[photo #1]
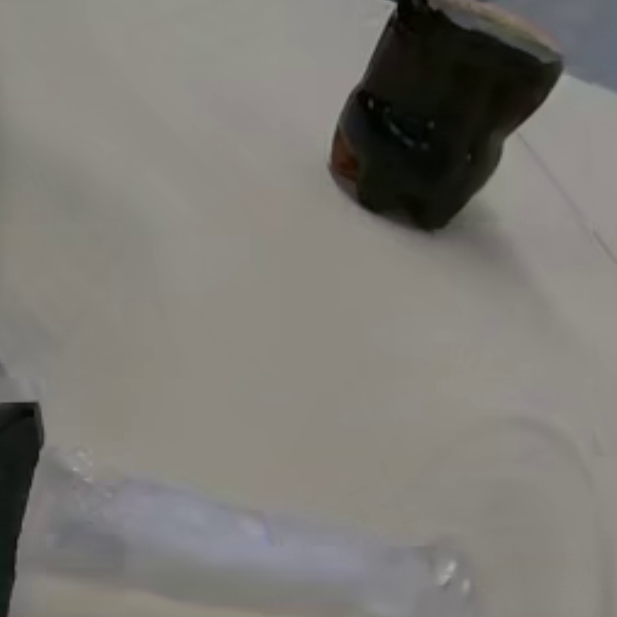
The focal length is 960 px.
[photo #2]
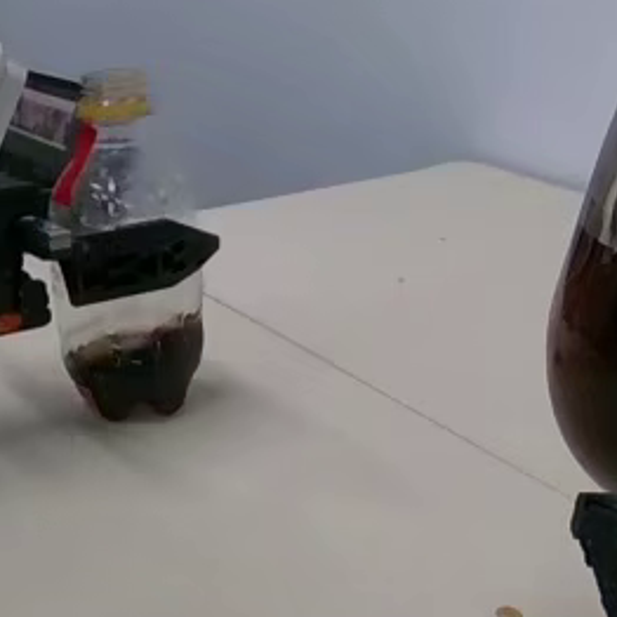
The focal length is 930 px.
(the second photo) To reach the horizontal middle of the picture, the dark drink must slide right.
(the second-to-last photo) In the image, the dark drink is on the right.
